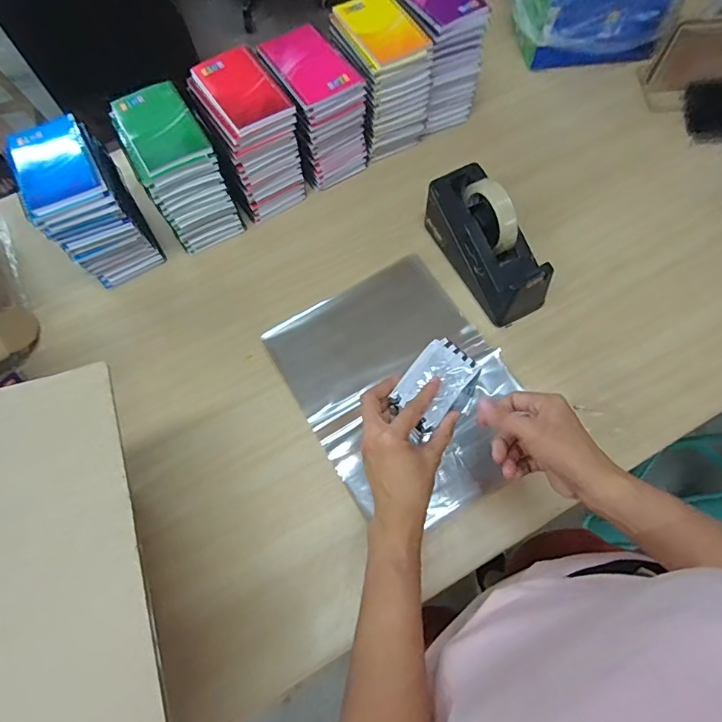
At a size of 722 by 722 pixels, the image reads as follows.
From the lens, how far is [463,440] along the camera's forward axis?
22.75 inches

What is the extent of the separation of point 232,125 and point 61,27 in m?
1.892

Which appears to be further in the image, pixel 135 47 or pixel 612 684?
pixel 135 47

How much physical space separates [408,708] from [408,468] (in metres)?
0.173

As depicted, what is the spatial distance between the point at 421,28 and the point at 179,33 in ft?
5.990

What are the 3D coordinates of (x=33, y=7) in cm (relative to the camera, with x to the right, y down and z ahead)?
(-123.3, -133.1, 174.4)

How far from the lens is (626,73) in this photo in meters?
0.846

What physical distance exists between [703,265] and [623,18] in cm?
42.8

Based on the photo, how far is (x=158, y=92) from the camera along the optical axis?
599 millimetres

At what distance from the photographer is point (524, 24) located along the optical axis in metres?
0.818

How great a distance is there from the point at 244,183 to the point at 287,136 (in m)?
0.088

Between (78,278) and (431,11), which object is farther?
(78,278)

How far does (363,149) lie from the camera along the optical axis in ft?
2.383

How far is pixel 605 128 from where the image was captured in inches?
31.08

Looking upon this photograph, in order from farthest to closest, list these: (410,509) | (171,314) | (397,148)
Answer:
(397,148)
(171,314)
(410,509)

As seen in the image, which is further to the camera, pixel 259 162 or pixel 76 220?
pixel 259 162

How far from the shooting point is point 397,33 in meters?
0.623

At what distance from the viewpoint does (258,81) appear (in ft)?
1.969

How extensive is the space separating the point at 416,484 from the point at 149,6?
2.286m

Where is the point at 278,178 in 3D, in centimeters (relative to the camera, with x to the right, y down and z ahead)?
(-12.0, -26.5, 67.3)

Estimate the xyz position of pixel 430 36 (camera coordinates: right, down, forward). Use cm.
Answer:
(9.4, -43.9, 62.6)

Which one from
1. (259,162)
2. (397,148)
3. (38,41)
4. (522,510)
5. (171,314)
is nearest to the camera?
(522,510)

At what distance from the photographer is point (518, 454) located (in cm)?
43.2
